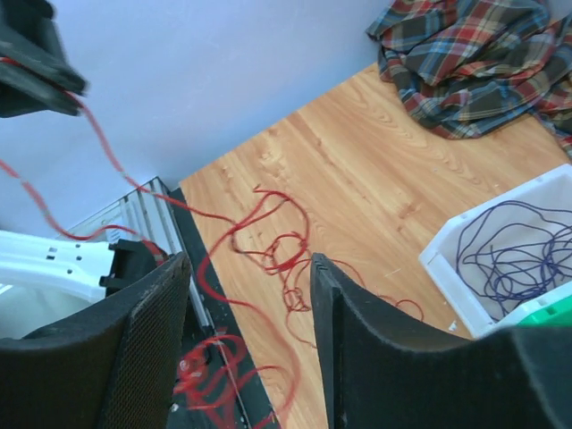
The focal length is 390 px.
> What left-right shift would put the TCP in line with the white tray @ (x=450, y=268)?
Right 0.209 m.
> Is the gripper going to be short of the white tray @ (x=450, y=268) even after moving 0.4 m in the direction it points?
No.
